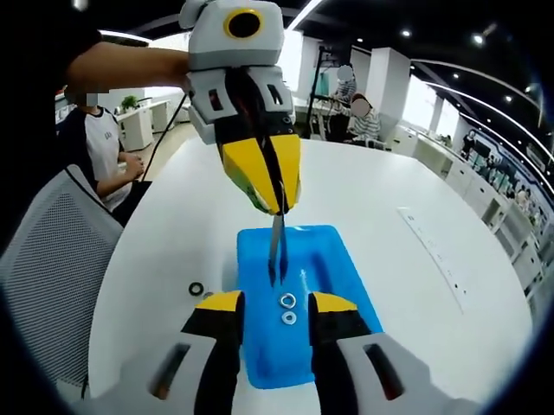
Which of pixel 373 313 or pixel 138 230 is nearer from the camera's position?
pixel 373 313

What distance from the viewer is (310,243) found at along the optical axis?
237 mm

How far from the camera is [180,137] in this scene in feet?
9.50

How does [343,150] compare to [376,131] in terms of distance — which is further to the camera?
[376,131]

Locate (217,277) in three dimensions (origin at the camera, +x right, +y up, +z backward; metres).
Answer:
(-0.076, -0.082, -0.211)

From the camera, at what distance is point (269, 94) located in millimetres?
118

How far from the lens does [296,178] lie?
4.24 inches

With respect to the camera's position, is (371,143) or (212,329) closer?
(212,329)

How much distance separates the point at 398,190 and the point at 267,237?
0.45 metres

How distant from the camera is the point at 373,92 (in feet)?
9.95

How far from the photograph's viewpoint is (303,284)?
8.43 inches

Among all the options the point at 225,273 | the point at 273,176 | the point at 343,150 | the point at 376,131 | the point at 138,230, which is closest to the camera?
the point at 273,176

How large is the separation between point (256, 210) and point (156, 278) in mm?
200

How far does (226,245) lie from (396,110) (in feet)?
15.20

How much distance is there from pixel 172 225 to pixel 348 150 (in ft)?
2.19

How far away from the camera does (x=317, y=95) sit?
152.1 centimetres

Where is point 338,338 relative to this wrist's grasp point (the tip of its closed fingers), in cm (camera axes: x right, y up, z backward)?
(2.2, 0.7, 6.4)

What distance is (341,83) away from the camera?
187.6 centimetres

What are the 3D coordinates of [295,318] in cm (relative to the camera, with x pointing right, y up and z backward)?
(1.9, -11.7, -17.5)

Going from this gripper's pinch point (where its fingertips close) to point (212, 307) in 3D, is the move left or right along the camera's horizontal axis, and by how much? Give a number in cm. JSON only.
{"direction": "left", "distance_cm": 3.9}

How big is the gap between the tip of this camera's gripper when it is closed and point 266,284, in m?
0.09

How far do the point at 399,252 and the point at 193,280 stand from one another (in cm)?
32.9

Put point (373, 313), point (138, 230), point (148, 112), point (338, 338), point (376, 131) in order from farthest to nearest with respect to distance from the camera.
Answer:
1. point (148, 112)
2. point (376, 131)
3. point (138, 230)
4. point (373, 313)
5. point (338, 338)

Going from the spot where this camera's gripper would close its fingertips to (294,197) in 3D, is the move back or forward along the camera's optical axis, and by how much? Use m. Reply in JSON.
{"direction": "back", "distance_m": 0.018}

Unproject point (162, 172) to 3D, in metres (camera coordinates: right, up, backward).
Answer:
(-0.300, 0.102, -0.399)

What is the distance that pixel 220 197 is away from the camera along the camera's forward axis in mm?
338

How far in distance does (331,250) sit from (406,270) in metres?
0.15
